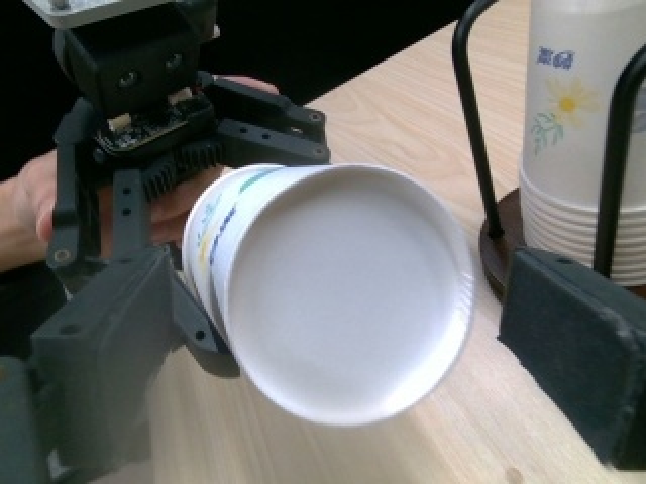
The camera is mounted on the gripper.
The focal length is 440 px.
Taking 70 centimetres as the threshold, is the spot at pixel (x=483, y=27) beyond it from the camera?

no

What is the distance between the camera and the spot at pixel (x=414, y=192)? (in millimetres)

90 millimetres

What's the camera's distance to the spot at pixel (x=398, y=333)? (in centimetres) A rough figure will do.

9 centimetres

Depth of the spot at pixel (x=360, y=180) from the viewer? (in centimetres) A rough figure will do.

9 centimetres

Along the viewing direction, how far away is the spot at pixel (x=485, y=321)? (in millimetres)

221 millimetres

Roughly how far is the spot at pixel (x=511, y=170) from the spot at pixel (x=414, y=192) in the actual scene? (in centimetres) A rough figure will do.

23 centimetres

